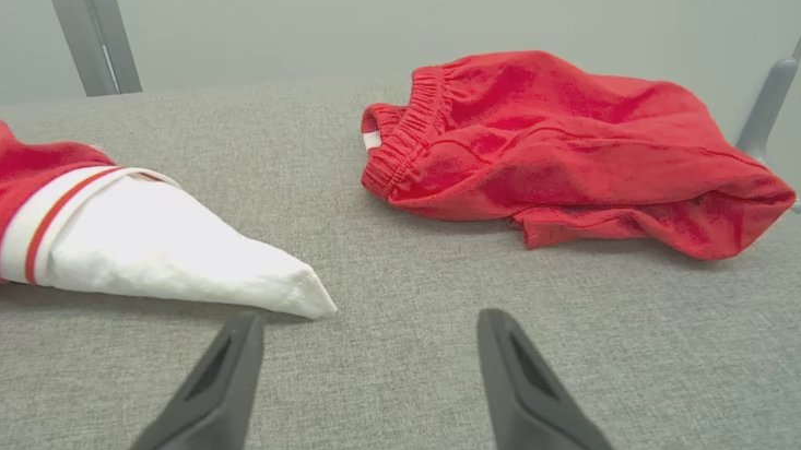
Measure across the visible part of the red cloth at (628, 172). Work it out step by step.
Actual size ≈ 21.2 cm
Edges: (367, 109), (785, 210)
Apparent size = √((785 - 367)² + (210 - 109)²) = 430 px
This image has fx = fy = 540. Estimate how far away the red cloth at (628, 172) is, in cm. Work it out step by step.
Depth = focal length · actual size / apparent size = 540 · 21.2 / 430 = 26.6 cm
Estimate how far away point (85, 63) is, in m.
0.631
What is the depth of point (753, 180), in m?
0.230
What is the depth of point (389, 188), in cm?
25.8
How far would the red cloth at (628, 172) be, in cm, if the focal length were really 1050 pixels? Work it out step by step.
Depth = focal length · actual size / apparent size = 1050 · 21.2 / 430 = 51.8 cm
